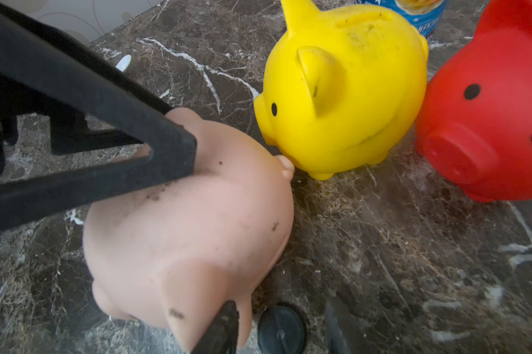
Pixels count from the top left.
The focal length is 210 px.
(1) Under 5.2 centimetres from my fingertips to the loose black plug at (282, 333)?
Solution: Nope
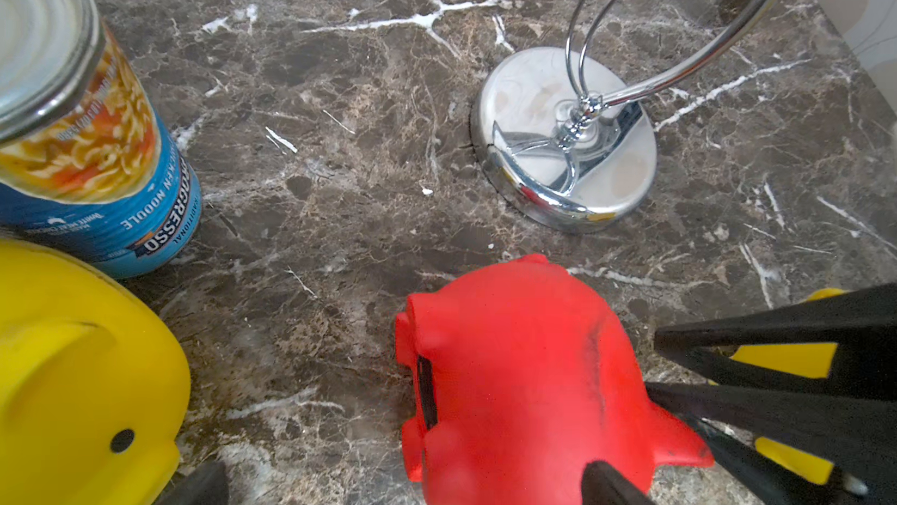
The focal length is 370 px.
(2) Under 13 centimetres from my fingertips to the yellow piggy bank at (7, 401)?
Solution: Yep
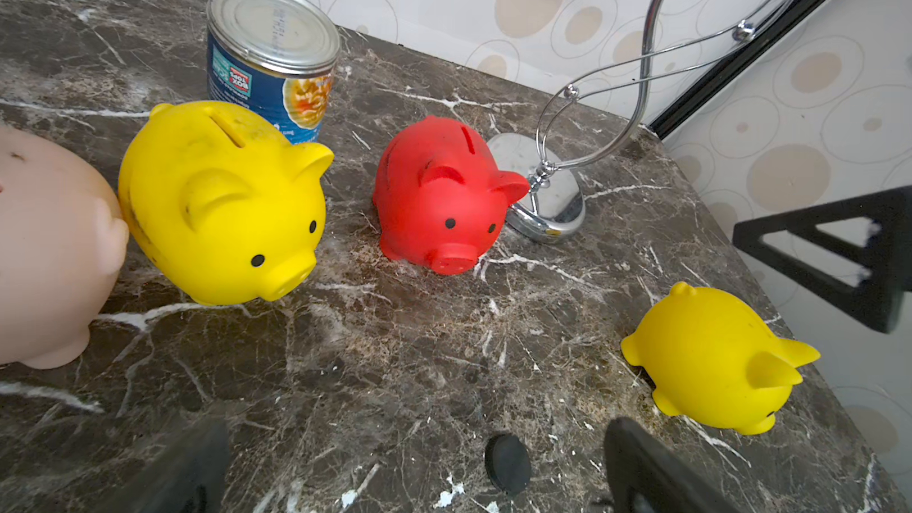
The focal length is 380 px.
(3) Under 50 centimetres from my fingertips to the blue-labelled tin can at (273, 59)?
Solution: Yep
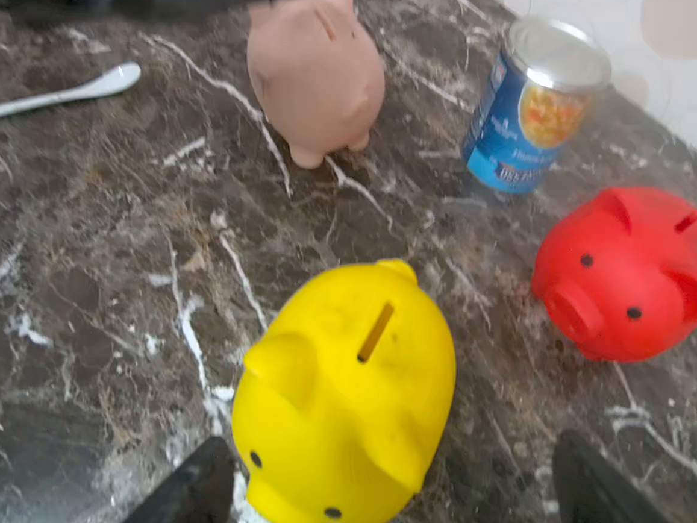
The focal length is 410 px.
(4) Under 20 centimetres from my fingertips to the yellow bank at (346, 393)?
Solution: Yep
